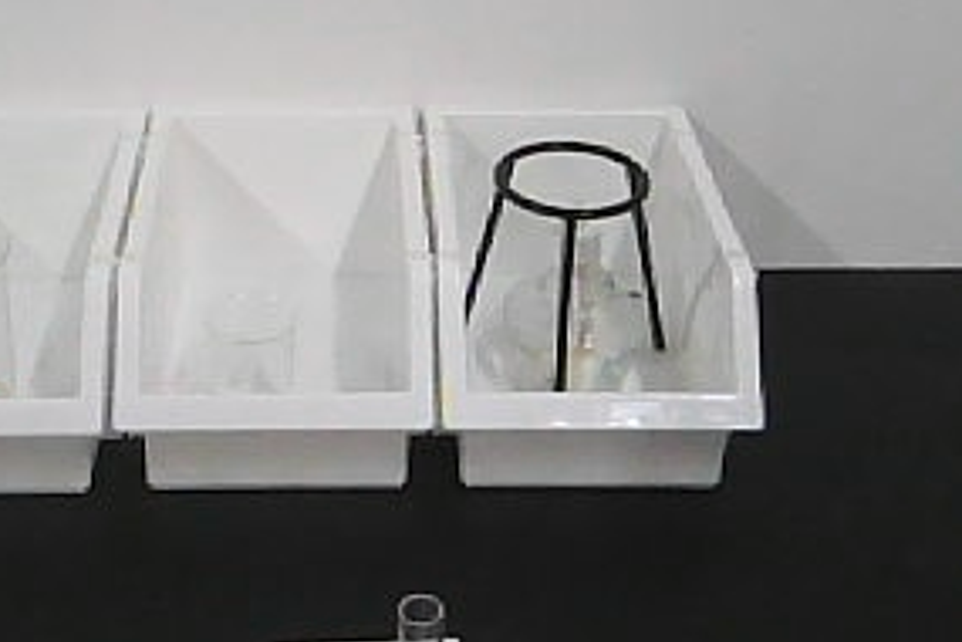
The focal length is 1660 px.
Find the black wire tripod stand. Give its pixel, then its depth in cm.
(572, 177), 98.1 cm
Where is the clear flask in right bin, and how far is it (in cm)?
(578, 322), 89.8 cm
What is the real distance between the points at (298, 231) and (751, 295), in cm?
29.7
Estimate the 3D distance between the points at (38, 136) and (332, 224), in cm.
18.2
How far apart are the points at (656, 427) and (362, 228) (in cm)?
25.8
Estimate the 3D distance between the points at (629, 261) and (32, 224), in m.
0.358
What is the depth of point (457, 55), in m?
0.969
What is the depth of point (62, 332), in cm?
96.2
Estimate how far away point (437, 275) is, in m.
0.818
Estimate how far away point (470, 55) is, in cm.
97.0
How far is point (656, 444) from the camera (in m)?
0.812
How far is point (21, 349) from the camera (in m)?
0.935
